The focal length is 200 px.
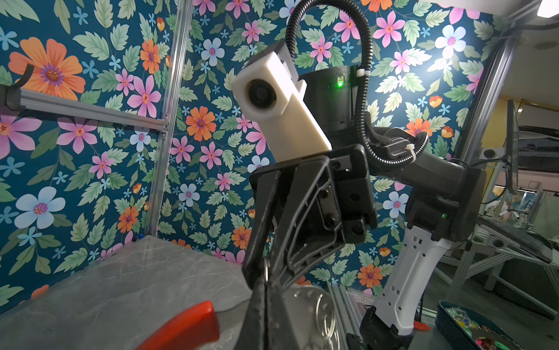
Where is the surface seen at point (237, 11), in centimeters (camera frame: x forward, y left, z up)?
(68.1, 10.5, 53.9)

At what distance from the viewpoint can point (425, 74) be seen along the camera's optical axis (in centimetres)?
62.9

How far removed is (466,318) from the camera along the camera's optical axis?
2.027 feet

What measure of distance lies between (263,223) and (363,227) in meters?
0.079

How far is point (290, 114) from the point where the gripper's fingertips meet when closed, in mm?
110

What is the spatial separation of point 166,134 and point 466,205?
854 mm

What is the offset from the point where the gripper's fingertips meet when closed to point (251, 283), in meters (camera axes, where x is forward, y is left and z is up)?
(0.010, 0.008, -0.002)

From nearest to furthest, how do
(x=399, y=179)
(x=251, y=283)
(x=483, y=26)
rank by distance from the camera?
(x=251, y=283) < (x=399, y=179) < (x=483, y=26)

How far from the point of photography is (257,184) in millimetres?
163

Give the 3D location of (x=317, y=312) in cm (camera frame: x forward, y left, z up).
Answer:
(11.1, -2.8, -7.2)

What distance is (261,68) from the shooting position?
11.7 centimetres

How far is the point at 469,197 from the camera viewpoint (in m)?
0.333

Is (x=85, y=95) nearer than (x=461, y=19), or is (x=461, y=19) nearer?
(x=85, y=95)

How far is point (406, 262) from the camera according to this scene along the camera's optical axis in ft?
1.303

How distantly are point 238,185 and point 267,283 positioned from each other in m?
0.676

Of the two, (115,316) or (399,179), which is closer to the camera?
(399,179)

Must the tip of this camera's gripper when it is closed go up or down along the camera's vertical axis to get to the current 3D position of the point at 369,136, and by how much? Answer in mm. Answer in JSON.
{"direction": "up", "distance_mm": 96}

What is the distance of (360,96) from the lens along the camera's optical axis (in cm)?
20.7

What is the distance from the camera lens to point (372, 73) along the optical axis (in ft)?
2.124

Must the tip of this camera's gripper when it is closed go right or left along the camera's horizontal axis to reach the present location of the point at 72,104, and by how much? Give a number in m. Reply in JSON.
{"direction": "left", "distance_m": 0.405}

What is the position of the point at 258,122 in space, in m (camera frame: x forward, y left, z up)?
(0.148, 0.007, 0.039)

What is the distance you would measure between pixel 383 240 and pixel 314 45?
69.1 centimetres

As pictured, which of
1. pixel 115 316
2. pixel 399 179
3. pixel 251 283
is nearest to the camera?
pixel 251 283

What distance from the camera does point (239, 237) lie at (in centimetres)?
77.7

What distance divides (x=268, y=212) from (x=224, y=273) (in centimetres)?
61.0

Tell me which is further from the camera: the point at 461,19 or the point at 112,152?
the point at 461,19

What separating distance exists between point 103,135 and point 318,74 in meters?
0.593
